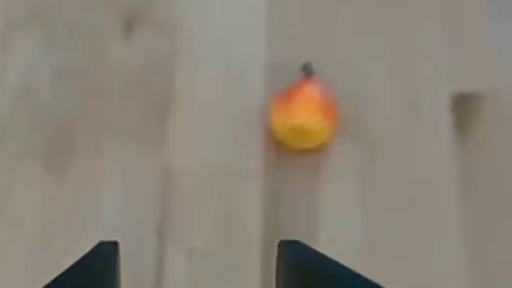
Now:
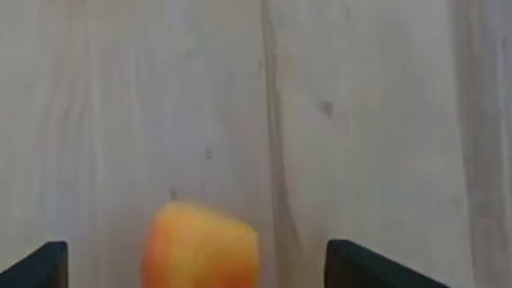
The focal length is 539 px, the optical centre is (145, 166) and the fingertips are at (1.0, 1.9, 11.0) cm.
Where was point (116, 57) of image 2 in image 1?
[76, 214]
